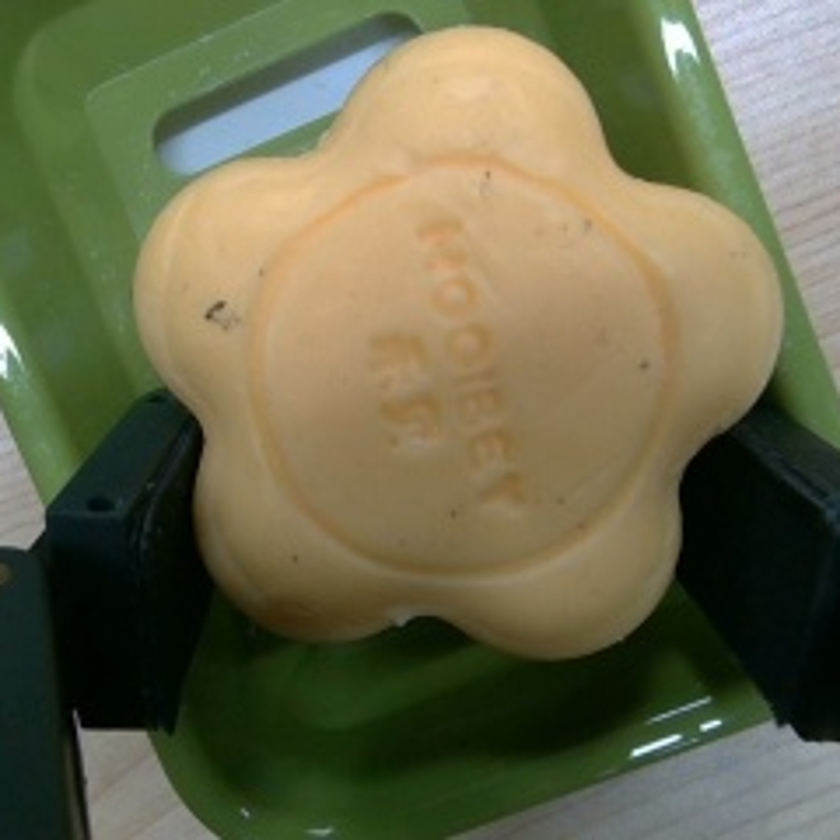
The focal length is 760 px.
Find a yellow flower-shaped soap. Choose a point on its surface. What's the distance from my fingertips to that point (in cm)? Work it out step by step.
Where the fingertips would meet: pixel (435, 433), depth ~ 11.2 cm
Yellow flower-shaped soap: pixel (463, 320), depth ~ 6.3 cm
Forward = object depth - fingertip depth = 6.3 - 11.2 = -4.9 cm
Right of the fingertips ~ -0.2 cm
Down from the fingertips ~ -1.0 cm
Distance = sqrt(forward**2 + right**2 + down**2) = sqrt((-4.9)**2 + (-0.2)**2 + (-1.0)**2) = 5.0 cm
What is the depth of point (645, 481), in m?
0.066
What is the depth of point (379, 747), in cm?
10.9
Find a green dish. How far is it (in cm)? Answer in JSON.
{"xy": [390, 736], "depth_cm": 11.1}
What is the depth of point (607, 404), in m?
0.064
